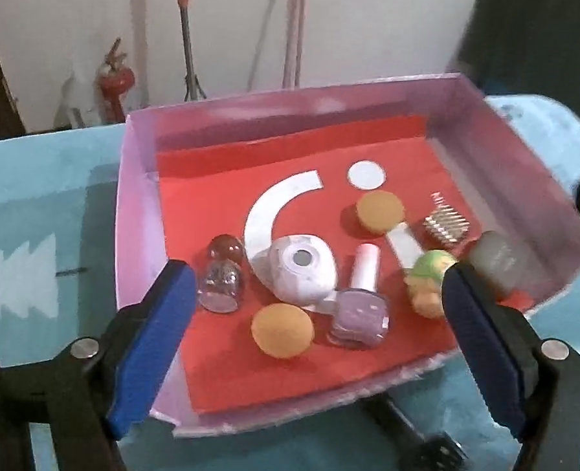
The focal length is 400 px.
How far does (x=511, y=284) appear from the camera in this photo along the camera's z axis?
0.263m

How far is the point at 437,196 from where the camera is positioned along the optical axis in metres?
0.332

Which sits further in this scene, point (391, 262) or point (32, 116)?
point (32, 116)

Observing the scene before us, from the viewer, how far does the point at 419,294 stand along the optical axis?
252 millimetres

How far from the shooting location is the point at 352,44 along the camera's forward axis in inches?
51.87

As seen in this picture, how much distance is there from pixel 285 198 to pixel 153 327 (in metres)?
0.243

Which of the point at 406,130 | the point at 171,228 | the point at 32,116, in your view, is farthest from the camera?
the point at 32,116

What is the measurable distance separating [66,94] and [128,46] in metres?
0.283

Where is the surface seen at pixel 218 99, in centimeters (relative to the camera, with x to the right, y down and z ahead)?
(-5.7, -10.5, 29.7)

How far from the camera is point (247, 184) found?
333 mm

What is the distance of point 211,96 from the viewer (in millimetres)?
1362

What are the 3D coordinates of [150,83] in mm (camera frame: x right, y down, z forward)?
(-496, -512, 1259)

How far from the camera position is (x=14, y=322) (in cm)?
24.4

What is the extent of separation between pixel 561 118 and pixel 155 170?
497 mm

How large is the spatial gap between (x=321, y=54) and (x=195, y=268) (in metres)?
1.249

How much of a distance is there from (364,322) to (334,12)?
1.253m

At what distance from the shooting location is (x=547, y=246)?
0.936 ft

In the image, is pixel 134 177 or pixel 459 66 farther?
pixel 459 66

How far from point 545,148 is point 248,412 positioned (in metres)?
0.413

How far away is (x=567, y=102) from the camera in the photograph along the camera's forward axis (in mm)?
999

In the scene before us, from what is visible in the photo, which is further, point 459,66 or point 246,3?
point 459,66

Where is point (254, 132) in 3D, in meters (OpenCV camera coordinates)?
(-0.031, -0.086, 0.328)

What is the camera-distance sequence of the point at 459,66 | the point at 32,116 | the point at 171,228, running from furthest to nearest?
the point at 459,66
the point at 32,116
the point at 171,228
